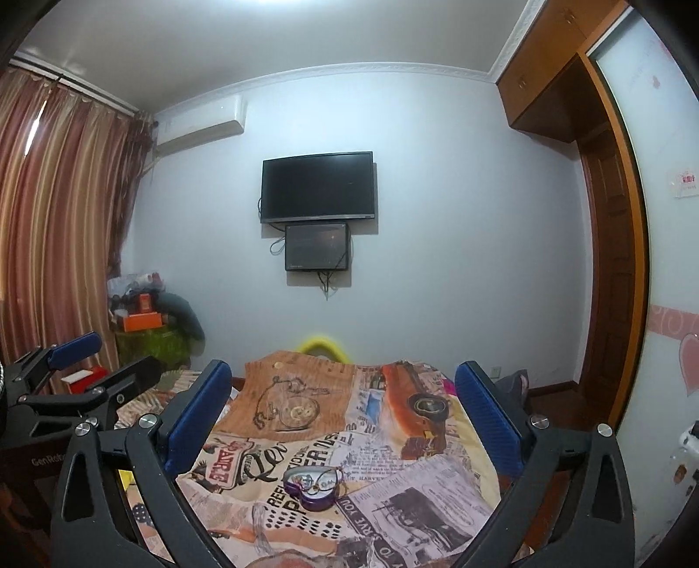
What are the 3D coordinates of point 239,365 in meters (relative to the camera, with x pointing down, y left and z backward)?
(0.551, 0.729, -1.799)

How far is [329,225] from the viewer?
5.182 ft

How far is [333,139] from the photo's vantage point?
1.610 metres

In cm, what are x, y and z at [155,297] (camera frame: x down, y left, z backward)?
(5.5, 122.4, -148.5)

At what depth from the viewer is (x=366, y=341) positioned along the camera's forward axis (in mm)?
1684

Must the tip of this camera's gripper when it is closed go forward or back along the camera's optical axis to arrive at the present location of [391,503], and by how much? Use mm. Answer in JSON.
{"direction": "forward", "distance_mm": 215}

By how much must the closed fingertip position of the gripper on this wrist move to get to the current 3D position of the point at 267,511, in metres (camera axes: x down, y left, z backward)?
(0.320, 0.119, -0.182)

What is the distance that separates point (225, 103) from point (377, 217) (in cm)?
145.4

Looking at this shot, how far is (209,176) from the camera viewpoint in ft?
5.690

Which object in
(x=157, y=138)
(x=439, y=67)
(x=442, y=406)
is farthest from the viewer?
(x=157, y=138)

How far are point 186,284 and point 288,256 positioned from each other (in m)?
0.880

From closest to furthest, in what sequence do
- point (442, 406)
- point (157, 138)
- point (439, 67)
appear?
1. point (442, 406)
2. point (439, 67)
3. point (157, 138)

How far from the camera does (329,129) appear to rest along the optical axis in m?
1.606

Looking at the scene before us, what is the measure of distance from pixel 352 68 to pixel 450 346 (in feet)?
7.005

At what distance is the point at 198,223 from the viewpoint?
176.5cm

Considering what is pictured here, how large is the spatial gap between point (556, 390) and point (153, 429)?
2427mm

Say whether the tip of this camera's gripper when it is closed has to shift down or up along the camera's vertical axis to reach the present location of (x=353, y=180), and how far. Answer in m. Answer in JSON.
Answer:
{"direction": "up", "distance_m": 0.694}

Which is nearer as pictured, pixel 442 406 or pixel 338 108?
pixel 442 406

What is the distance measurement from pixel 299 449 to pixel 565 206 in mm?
2223

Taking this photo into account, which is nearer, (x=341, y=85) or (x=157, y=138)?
(x=341, y=85)

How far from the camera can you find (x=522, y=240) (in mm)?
1507

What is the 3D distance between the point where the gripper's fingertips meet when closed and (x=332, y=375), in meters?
0.910

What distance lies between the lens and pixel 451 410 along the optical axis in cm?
75.8

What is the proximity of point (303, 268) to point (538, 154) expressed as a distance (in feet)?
6.306

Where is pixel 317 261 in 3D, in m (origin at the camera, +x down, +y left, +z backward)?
(-0.164, 0.140, -1.605)

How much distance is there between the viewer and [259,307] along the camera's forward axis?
1748 mm

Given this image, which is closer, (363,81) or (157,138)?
(363,81)
